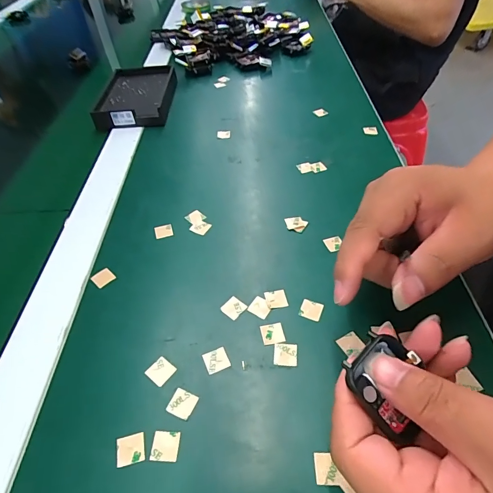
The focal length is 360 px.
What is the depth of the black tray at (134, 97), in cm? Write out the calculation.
Edges: (99, 100), (173, 100)
Physical span ≈ 10.2 cm
Apparent span = 173 - 99 = 74 px
Distance from the camera = focal length · physical span / apparent span = 360 · 10.2 / 74 = 49.6 cm
